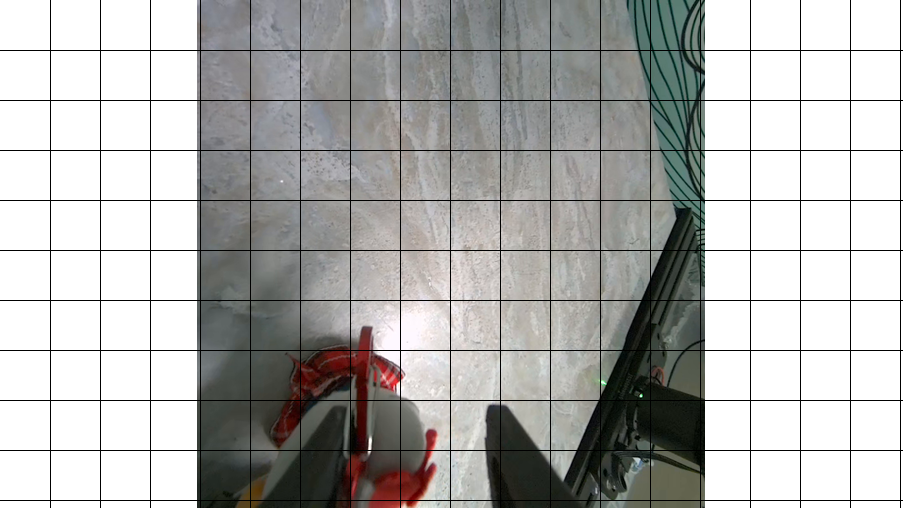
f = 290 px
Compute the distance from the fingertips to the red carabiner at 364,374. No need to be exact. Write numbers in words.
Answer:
one inch
